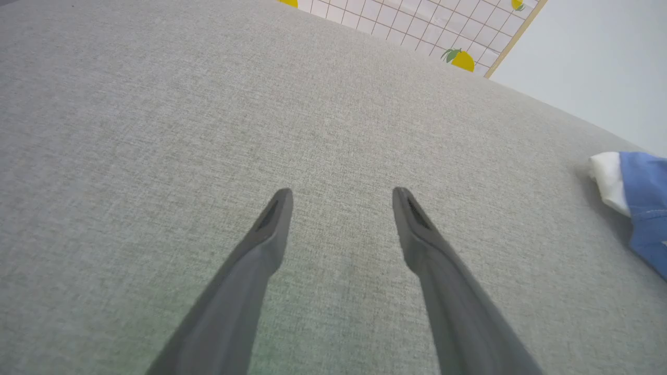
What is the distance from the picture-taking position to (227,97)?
0.549 feet

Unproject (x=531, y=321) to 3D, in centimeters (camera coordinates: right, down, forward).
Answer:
(10.3, 7.4, 12.7)

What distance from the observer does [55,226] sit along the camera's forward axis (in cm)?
10.0

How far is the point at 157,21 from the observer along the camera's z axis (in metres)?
0.208

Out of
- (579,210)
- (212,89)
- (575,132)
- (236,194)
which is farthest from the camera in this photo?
(575,132)

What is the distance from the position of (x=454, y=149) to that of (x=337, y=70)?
119mm

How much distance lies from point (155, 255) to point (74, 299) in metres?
0.029

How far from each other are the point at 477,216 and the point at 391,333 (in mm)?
92

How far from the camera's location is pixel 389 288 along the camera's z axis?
0.389 ft

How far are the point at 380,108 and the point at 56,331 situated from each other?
0.692 feet

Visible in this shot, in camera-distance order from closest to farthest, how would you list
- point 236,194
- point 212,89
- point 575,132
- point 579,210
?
point 236,194 → point 212,89 → point 579,210 → point 575,132

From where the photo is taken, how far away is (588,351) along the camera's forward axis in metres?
0.125

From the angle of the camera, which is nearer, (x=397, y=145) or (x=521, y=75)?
(x=397, y=145)

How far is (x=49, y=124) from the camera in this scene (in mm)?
126

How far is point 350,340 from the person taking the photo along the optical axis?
0.337 ft

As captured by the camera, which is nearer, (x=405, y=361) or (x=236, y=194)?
(x=405, y=361)

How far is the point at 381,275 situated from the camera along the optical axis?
4.76 inches

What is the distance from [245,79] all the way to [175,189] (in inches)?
3.92

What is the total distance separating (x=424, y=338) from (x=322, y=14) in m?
0.860

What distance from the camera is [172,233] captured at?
0.110 meters

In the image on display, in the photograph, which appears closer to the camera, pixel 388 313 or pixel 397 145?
pixel 388 313

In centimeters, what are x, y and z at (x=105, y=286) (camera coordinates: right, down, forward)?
(-8.7, 4.2, 9.3)

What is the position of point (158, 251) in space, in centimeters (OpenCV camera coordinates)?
(-7.4, 3.1, 10.5)
